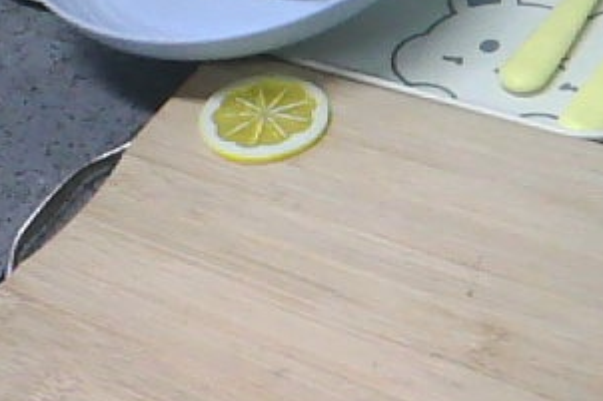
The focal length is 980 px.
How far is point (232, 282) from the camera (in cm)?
38.5
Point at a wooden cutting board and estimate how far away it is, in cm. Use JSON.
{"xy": [252, 370], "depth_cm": 35.7}
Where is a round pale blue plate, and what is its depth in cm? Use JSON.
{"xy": [146, 10], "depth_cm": 50.1}
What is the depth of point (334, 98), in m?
0.444
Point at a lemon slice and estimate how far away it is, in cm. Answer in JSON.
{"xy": [266, 116], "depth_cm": 43.8}
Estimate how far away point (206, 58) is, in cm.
44.8
